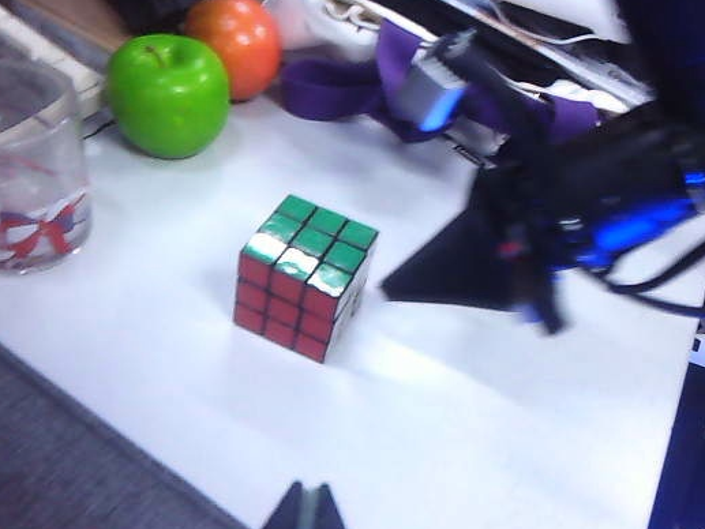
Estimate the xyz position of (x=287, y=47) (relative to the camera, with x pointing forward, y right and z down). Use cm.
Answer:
(48.6, -5.2, -17.2)

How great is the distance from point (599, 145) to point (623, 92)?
0.319m

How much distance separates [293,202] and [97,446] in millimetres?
151

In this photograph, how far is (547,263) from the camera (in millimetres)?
263

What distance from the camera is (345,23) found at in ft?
1.498

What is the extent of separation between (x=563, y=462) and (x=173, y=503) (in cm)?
19.5

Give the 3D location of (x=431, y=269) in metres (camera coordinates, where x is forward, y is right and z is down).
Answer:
(0.313, 0.040, 0.002)

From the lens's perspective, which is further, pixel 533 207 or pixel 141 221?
pixel 141 221

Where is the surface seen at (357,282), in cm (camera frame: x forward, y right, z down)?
(33.1, 0.3, 1.0)

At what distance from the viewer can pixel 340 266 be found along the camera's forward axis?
12.34 inches

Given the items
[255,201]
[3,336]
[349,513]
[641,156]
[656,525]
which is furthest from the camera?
[656,525]

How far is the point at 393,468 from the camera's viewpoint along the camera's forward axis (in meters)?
0.308

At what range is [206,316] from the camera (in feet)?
1.150

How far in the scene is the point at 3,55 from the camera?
0.401 m

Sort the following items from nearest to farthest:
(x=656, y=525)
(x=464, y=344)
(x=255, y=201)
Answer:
1. (x=464, y=344)
2. (x=255, y=201)
3. (x=656, y=525)

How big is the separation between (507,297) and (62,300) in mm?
236

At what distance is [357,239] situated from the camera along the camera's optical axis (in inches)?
12.87

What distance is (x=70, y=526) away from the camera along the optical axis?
9.66 inches

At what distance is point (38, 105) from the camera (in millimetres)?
357

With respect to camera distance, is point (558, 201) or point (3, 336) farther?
point (3, 336)

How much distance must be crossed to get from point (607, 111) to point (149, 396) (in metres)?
0.396

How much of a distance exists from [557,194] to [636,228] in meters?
0.037

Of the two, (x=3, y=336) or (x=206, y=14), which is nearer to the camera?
(x=3, y=336)
